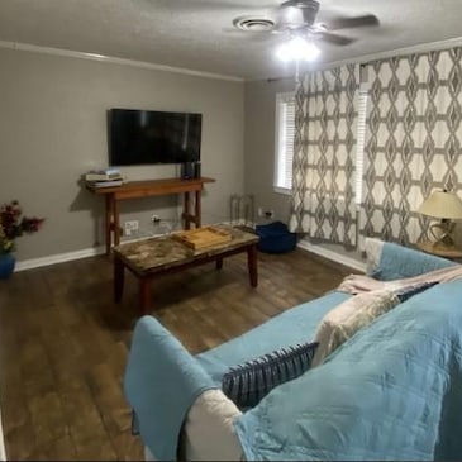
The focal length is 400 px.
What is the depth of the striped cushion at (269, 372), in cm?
123.3
